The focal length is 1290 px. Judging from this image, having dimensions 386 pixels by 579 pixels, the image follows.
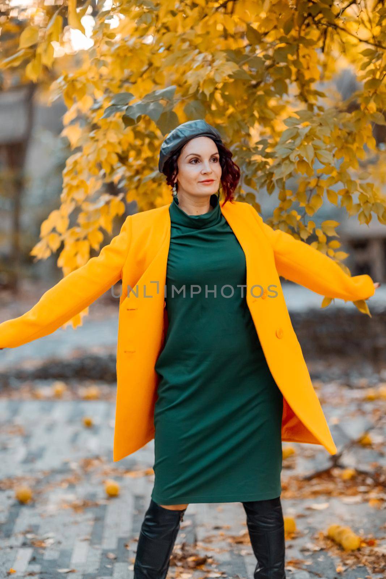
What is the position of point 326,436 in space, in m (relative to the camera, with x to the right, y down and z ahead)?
(0.42, 0.46, 4.06)

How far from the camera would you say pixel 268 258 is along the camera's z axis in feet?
13.5

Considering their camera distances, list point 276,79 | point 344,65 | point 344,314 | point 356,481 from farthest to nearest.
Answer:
point 344,314 → point 344,65 → point 356,481 → point 276,79

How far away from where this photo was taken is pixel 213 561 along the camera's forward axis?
212 inches

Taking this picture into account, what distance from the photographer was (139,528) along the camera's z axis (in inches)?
244

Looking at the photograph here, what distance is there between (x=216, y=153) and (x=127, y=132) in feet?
4.10

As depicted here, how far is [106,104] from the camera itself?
5.30m

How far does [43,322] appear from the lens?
391 centimetres

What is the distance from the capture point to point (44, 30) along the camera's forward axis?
4168 millimetres

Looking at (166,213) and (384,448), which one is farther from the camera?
(384,448)

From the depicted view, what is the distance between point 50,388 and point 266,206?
14.1m

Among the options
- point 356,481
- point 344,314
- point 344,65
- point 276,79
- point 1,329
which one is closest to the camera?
point 1,329

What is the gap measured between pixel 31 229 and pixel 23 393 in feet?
61.2

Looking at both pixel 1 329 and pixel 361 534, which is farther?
pixel 361 534

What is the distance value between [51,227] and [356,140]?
66.1 inches

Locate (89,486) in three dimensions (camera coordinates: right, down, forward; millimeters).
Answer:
(-591, 1125, 7391)

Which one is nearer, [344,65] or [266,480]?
[266,480]

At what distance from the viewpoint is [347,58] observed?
20.8 ft

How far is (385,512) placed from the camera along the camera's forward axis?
244 inches

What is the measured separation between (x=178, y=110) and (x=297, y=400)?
204cm

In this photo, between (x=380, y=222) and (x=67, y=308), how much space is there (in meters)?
1.39

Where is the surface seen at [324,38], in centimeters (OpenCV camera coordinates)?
(53, -101, 521)

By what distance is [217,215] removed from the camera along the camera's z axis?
4.13 m
